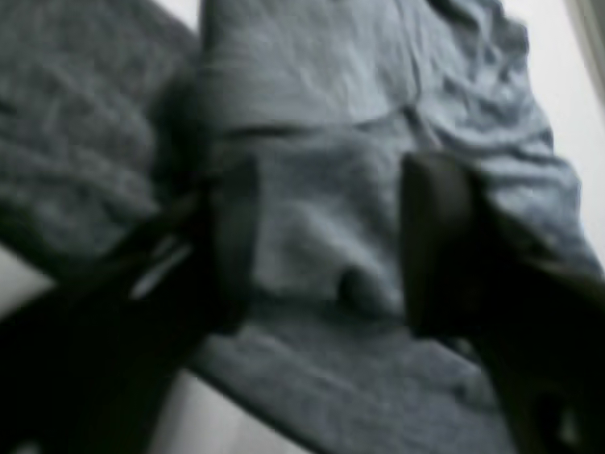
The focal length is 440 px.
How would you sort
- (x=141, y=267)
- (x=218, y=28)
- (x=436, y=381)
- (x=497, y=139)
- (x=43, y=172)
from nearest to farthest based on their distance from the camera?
1. (x=141, y=267)
2. (x=43, y=172)
3. (x=218, y=28)
4. (x=436, y=381)
5. (x=497, y=139)

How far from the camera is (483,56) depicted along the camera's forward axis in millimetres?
299

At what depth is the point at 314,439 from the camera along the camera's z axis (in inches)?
6.56

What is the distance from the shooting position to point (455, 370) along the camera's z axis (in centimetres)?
21.9

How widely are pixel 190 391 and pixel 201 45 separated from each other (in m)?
0.12

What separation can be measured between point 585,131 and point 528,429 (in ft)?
1.74

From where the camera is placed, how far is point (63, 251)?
0.396ft

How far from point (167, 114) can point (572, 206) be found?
361 mm

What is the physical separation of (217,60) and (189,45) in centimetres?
1.0

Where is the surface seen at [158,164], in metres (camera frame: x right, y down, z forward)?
(-0.045, -0.020, 0.141)

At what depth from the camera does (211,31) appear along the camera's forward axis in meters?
0.16

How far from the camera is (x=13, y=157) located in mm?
116

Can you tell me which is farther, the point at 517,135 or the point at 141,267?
the point at 517,135

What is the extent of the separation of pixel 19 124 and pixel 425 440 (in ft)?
0.65

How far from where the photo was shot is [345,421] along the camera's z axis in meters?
0.17

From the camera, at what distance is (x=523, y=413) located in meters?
0.08

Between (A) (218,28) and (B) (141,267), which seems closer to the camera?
(B) (141,267)

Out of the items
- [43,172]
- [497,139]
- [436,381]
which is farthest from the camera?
[497,139]

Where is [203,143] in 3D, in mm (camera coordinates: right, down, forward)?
(-32, -27, 145)

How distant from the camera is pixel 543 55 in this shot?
16.31 inches

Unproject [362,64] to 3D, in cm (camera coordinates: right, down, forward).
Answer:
(2.8, -7.6, 20.1)

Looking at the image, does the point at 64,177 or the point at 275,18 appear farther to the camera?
the point at 275,18

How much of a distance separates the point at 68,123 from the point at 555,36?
1.633ft
